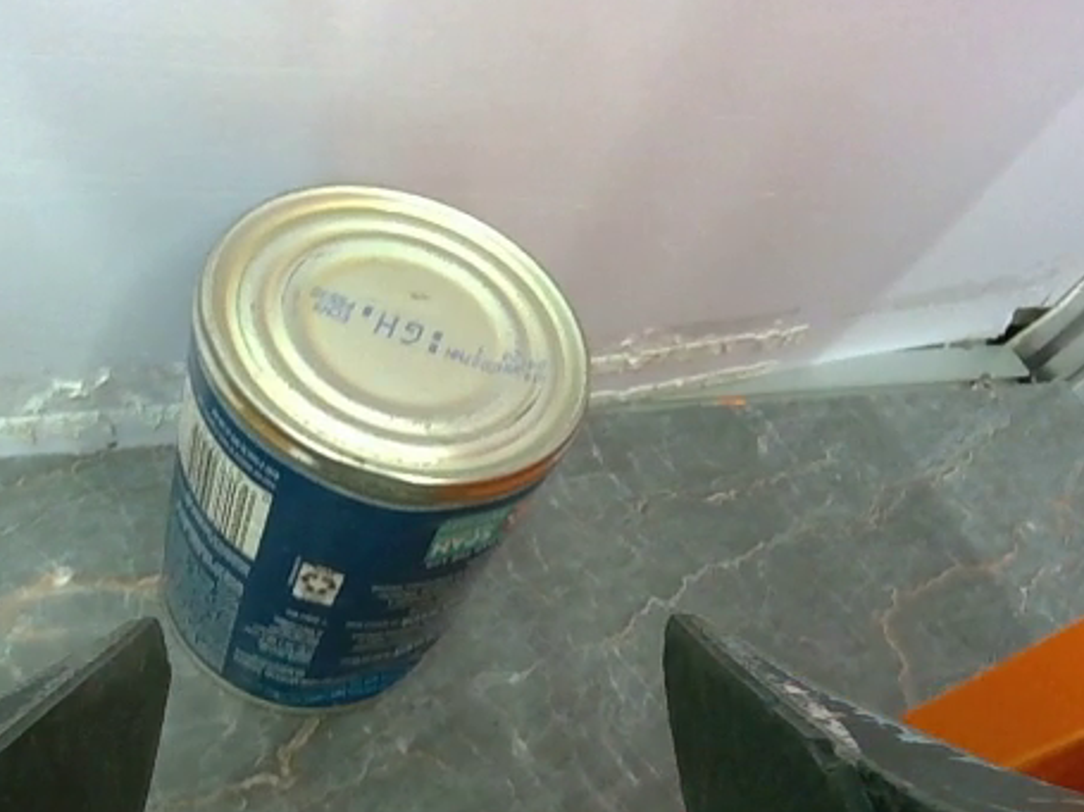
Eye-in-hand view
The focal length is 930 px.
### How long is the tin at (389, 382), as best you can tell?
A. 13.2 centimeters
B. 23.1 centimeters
A. 13.2 centimeters

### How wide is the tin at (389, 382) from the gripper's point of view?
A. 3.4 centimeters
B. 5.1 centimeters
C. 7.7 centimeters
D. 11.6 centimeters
C. 7.7 centimeters

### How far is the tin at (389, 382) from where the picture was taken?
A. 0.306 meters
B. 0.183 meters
B. 0.183 meters

